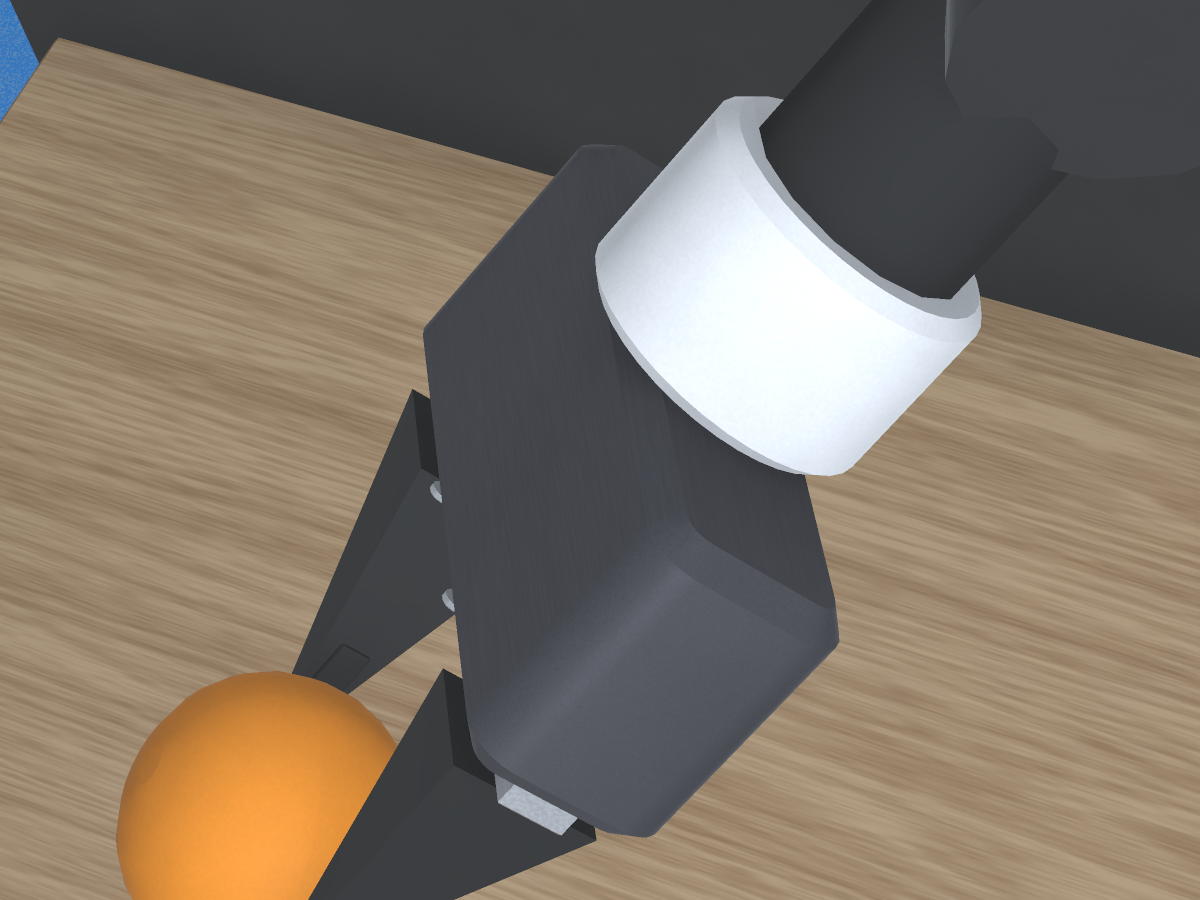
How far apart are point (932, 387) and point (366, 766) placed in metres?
0.251

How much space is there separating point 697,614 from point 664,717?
23 mm

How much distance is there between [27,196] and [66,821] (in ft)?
0.636

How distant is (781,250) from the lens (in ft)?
2.225

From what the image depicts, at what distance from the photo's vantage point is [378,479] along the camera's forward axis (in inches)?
31.09

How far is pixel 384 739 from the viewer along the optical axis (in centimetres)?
76.7

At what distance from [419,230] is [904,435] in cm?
14.6

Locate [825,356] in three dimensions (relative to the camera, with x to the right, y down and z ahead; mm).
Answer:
(39, -16, 685)

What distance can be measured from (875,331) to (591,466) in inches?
2.18

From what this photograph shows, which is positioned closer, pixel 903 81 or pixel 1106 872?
pixel 903 81

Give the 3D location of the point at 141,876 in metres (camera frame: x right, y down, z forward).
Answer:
(-0.088, 0.082, 0.757)

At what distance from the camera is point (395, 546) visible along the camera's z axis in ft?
2.547

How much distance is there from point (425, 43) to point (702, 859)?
228 millimetres

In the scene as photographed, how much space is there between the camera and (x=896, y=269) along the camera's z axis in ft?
2.246

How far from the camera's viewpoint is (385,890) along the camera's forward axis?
0.726m

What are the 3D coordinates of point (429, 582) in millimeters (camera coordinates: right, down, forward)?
(-34, 26, 782)

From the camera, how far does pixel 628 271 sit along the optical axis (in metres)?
0.698

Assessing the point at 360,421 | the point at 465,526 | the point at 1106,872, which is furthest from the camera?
the point at 360,421

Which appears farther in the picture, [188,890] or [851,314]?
[188,890]

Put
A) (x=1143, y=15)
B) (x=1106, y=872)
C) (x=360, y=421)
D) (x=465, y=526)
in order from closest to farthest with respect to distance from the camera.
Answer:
(x=1143, y=15)
(x=465, y=526)
(x=1106, y=872)
(x=360, y=421)

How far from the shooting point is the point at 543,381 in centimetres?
72.5

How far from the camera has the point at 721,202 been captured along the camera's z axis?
0.685 m

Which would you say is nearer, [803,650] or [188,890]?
[803,650]
